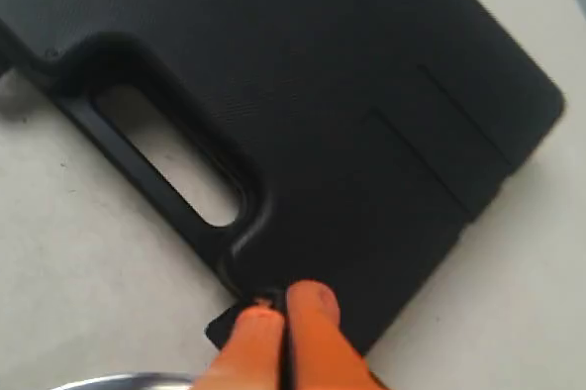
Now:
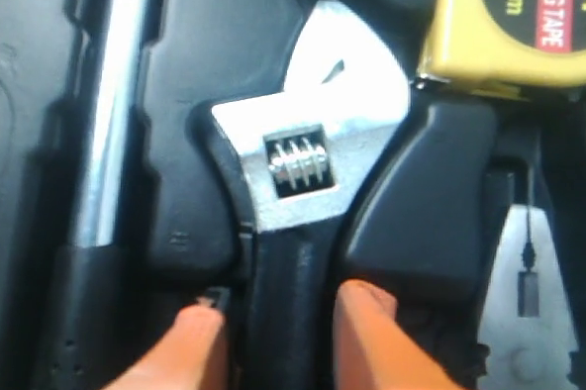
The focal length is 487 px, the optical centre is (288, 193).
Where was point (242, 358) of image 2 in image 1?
on the gripper
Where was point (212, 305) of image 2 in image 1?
on the gripper
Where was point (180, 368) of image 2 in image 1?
on the gripper
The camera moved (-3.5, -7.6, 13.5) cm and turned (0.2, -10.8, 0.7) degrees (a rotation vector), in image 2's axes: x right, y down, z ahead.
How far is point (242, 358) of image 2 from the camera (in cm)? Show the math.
Same point in image 1: it moves with the camera, so can't triangulate
Estimated depth ~ 9.9 cm
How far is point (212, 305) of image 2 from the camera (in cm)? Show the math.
Same point in image 1: it moves with the camera, so can't triangulate
Estimated depth ~ 10.5 cm
